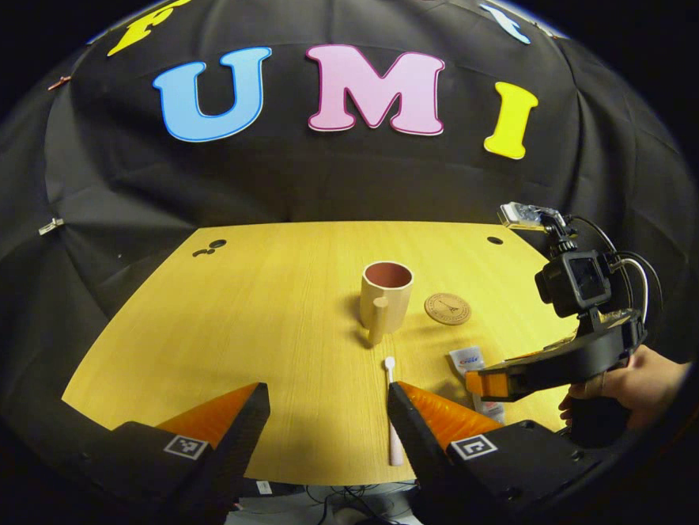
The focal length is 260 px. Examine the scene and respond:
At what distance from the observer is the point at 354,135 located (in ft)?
1.92

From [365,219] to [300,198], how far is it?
0.21m

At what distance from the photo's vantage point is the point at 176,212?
0.66 metres

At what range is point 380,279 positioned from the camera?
421 mm

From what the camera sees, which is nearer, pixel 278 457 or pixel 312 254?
pixel 278 457

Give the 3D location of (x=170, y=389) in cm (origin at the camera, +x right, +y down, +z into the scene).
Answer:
(-26.2, 21.0, 25.9)

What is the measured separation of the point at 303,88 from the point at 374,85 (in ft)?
0.57

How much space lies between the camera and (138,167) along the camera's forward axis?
1.660 ft

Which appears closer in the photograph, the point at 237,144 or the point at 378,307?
the point at 378,307

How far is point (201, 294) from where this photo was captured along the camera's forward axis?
1.507ft

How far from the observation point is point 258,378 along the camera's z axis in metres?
0.30

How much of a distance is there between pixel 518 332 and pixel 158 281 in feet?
2.62

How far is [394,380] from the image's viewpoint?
31.4 centimetres

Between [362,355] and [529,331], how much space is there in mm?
336

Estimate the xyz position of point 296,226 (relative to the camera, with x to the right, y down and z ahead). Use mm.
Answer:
(-159, -125, 753)

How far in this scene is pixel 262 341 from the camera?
366 millimetres

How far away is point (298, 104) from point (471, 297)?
64.7 centimetres

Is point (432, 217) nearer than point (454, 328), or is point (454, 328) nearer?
point (454, 328)

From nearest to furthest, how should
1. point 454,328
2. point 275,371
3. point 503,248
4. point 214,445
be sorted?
point 214,445
point 275,371
point 454,328
point 503,248

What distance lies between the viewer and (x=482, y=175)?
663 mm

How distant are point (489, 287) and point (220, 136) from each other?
78.7 centimetres

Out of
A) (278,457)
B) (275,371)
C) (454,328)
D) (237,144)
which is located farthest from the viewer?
(237,144)

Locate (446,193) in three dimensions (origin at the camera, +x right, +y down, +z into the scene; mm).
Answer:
(297, -239, 708)
